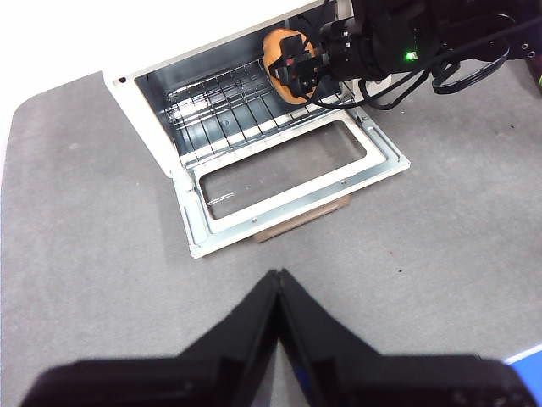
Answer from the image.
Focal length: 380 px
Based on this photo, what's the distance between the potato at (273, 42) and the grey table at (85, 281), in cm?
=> Somewhere around 40.6 cm.
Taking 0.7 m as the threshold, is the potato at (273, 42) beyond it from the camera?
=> no
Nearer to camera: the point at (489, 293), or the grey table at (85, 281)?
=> the point at (489, 293)
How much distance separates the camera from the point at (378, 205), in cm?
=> Close to 50.4 cm.
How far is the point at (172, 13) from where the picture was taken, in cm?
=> The depth is 46.2 cm.
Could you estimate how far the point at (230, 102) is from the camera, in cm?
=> The camera is 61.6 cm from the point at (230, 102).
